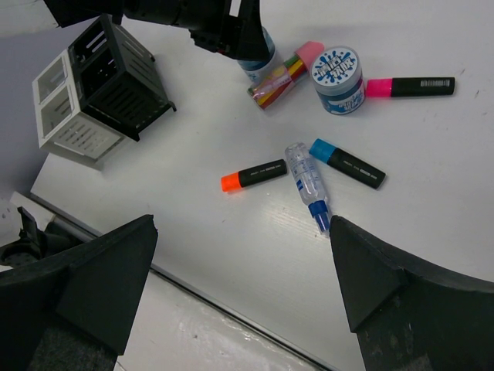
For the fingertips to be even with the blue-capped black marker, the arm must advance 20 cm.
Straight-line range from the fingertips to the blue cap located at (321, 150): 29 cm.
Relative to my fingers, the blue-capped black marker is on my right.
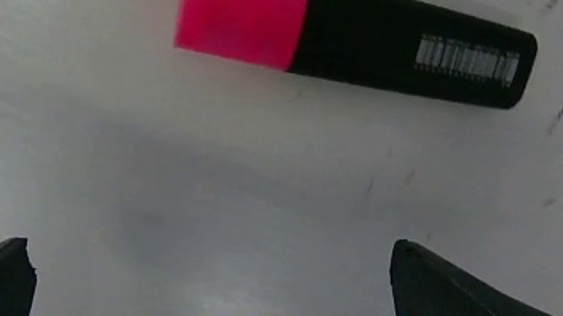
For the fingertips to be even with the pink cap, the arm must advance 6 cm.
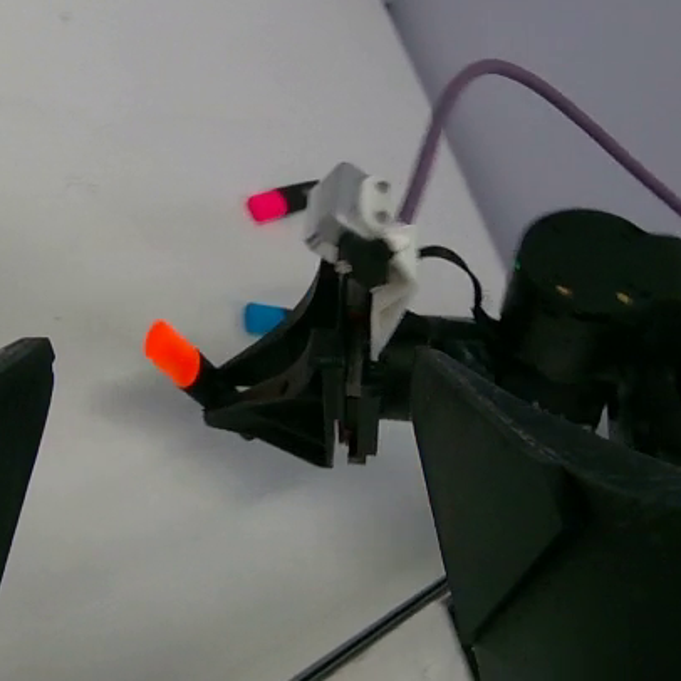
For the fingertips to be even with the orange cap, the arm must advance 11 cm.
